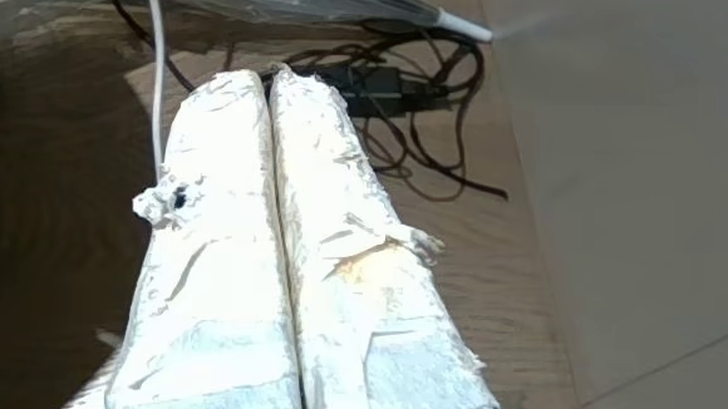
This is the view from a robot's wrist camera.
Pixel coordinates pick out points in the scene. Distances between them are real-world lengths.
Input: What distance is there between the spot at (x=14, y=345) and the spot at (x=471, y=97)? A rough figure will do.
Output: approx. 51 centimeters
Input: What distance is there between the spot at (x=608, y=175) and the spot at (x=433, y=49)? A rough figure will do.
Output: approx. 32 centimeters
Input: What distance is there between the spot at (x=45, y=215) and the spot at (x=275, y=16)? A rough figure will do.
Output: approx. 31 centimeters
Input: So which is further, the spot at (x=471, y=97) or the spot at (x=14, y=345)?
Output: the spot at (x=471, y=97)
